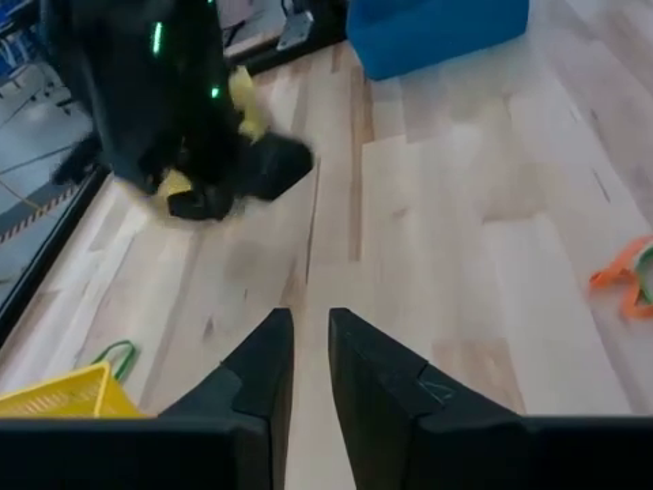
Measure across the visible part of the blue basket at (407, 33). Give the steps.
True size ≈ 16.5 cm
Opposite edges: (350, 40), (508, 40)
Size in pixels = 508 − 350 = 158 px
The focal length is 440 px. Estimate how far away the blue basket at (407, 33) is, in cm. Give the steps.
Distance from the camera = focal length × true size / size in pixels = 440 × 16.5 / 158 = 45.9 cm
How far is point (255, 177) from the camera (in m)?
0.30
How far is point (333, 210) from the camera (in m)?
0.40
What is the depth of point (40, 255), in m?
0.56
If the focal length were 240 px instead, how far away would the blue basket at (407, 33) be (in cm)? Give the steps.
Distance from the camera = focal length × true size / size in pixels = 240 × 16.5 / 158 = 25.1 cm
